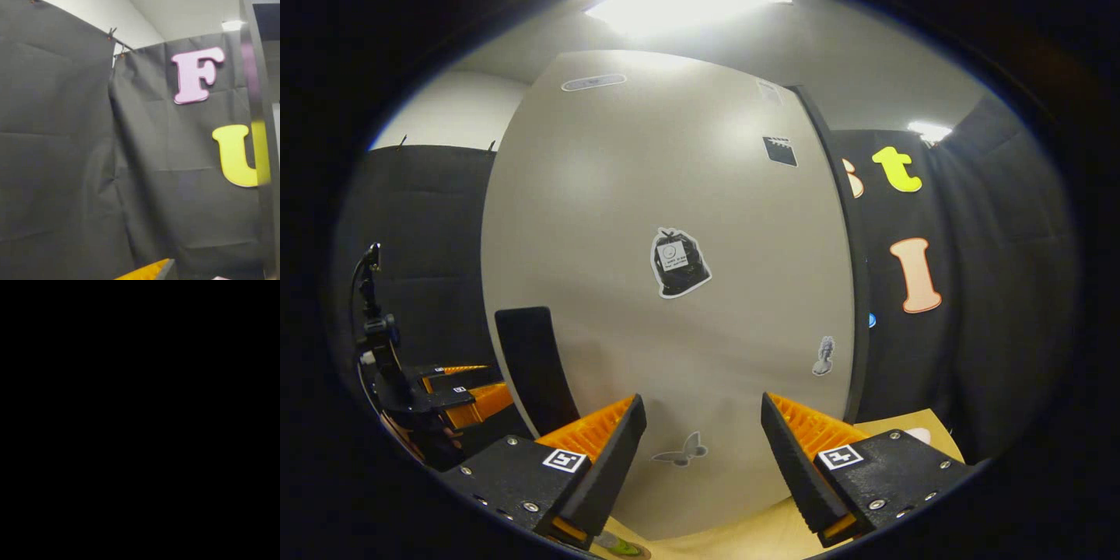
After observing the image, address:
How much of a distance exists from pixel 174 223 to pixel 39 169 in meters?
0.64

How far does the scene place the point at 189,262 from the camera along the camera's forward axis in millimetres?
898

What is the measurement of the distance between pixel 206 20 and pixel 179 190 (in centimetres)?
260.9

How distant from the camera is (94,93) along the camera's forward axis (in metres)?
1.14

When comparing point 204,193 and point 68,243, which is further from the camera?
point 204,193

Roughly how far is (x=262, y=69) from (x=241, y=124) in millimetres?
689

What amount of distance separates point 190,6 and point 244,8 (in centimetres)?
240.8

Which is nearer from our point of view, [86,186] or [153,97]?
[86,186]

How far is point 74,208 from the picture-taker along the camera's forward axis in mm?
887

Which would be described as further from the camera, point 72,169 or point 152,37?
point 152,37

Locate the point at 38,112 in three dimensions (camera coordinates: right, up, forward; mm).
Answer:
(-432, 120, 861)

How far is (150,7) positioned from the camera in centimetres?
227.2

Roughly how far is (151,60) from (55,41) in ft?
1.88

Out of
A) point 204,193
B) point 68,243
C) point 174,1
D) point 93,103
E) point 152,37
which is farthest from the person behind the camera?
point 152,37

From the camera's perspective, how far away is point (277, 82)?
0.56 metres

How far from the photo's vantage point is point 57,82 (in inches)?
37.50

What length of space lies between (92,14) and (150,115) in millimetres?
1215

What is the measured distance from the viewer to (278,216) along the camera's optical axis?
27.8cm

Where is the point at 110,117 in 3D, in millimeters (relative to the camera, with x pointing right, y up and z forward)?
(-161, 132, 1172)

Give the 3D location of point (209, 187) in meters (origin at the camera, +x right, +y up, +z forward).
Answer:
(0.297, -0.238, 0.926)

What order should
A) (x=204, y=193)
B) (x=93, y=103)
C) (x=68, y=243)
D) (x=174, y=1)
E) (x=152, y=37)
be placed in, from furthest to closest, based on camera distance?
(x=152, y=37)
(x=174, y=1)
(x=93, y=103)
(x=204, y=193)
(x=68, y=243)

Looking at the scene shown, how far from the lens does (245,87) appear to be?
0.96m

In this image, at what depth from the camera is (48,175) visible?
846mm
